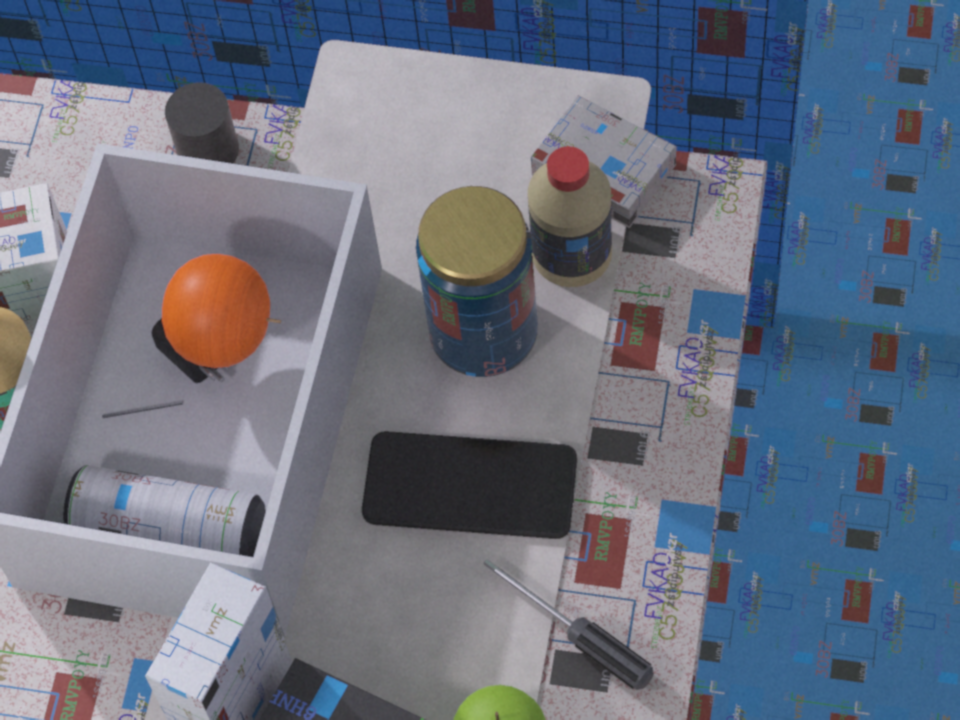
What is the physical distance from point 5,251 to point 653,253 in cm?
47.8

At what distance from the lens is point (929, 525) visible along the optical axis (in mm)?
2633

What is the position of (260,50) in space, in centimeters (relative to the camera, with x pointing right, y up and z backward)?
(-21.8, 30.8, -243.3)

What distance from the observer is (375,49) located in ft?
6.330

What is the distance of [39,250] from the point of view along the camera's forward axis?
1.775 metres

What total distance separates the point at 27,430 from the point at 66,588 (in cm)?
11.6

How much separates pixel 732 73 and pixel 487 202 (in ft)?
2.309

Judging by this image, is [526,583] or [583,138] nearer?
[526,583]

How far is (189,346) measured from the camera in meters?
1.710

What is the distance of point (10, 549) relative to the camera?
1.663m

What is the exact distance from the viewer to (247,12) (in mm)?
2377

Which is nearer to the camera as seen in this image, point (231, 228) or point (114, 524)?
point (114, 524)

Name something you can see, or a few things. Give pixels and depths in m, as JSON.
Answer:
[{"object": "cylinder", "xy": [202, 123], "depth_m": 1.841}]

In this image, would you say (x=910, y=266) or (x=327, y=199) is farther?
(x=910, y=266)

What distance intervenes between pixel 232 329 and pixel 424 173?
0.810 feet

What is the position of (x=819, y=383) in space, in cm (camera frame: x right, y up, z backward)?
(37.8, -2.6, -271.9)

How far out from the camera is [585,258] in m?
1.785

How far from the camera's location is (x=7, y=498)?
166.7 cm
